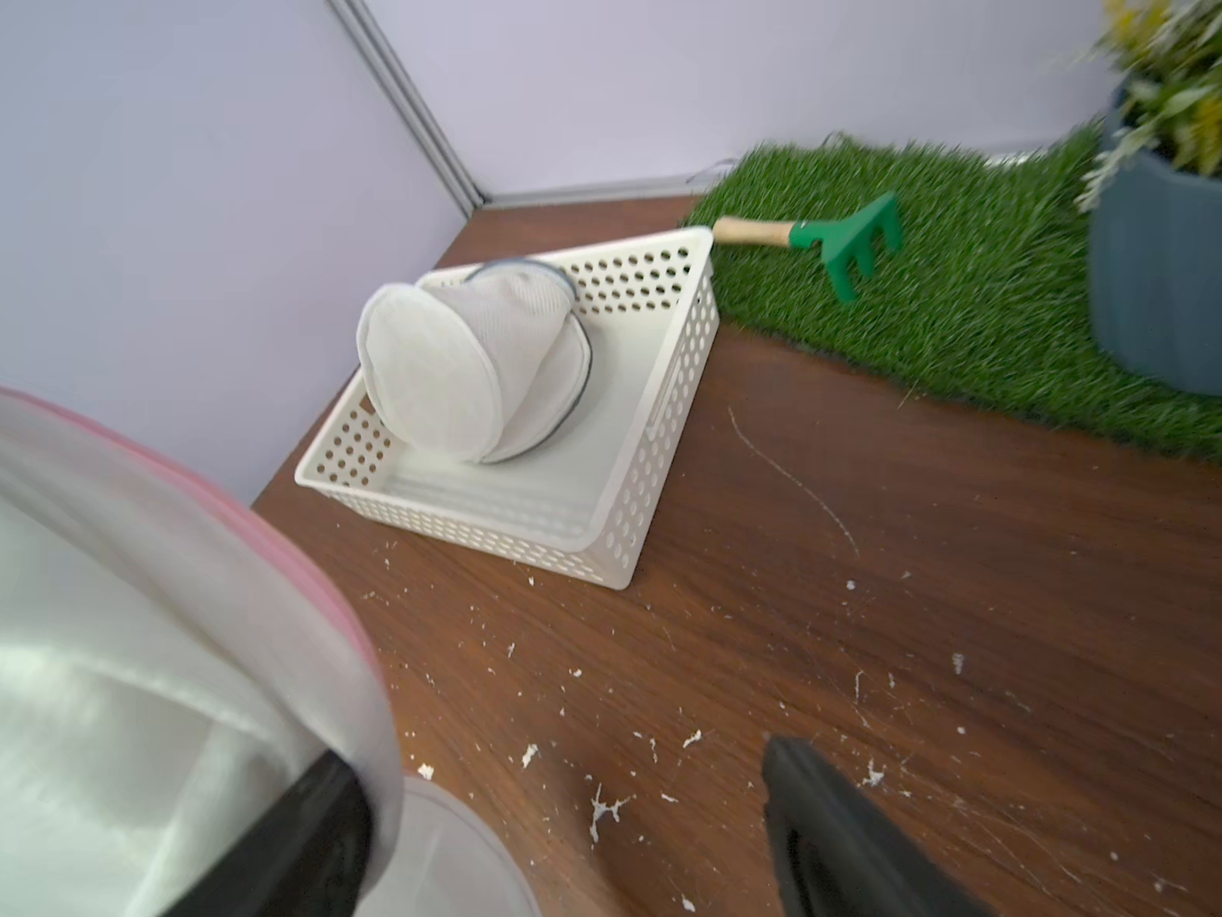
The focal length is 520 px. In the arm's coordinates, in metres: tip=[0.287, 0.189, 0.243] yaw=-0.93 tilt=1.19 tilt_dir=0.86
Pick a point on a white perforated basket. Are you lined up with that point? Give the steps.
White perforated basket: at (557, 509)
Where the gripper would land if lowered straight down: (771, 868)
Gap right in the picture ≈ -0.111 m
Gap up in the picture ≈ 0.228 m
Picture right, in the arm's axes = (cos(yaw), sin(yaw)) = (cos(-0.93), sin(-0.93)) = (0.598, -0.802)
Picture up, in the arm's axes = (-sin(yaw), cos(yaw)) = (0.802, 0.598)
Move = gap right · picture right + gap up · picture up = -0.111 · (0.598, -0.802) + 0.228 · (0.802, 0.598) = (0.116, 0.225) m
Goal = tip + move = (0.287, 0.189) + (0.116, 0.225) = (0.403, 0.414) m
Distance to move = √(0.116² + 0.225²) = 0.253 m
Lined up (within 0.02 m)? 0.253 ≥ 0.02, so no
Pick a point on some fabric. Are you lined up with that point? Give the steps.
Fabric: at (41, 724)
Where the gripper would land if lowered straight down: (771, 868)
Gap right in the picture ≈ -0.065 m
Gap up in the picture ≈ 0.002 m
Picture right, in the arm's axes = (cos(yaw), sin(yaw)) = (cos(-0.93), sin(-0.93)) = (0.598, -0.802)
Picture up, in the arm's axes = (-sin(yaw), cos(yaw)) = (0.802, 0.598)
Move = gap right · picture right + gap up · picture up = -0.065 · (0.598, -0.802) + 0.002 · (0.802, 0.598) = (-0.037, 0.053) m
Goal = tip + move = (0.287, 0.189) + (-0.037, 0.053) = (0.250, 0.242) m
Distance to move = √((-0.037)² + 0.053²) = 0.065 m
Lined up (within 0.02 m)? 0.065 ≥ 0.02, so no
